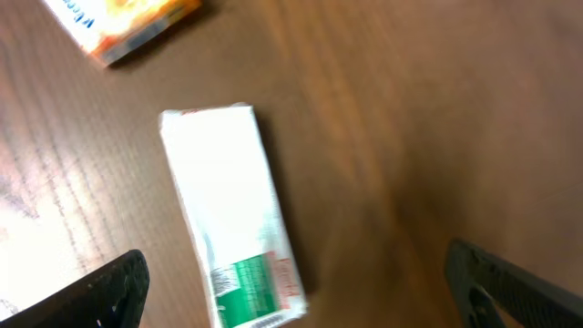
how much sideways and how much vertical for the gripper to target the QR code @ (x=223, y=276)
Answer in centimeters.
Answer: 3.5 cm to the left, 5.0 cm down.
In the direction the gripper is pointing, how far off is the QR code @ (x=223, y=276), in centimeters?
Answer: 4.6 cm.
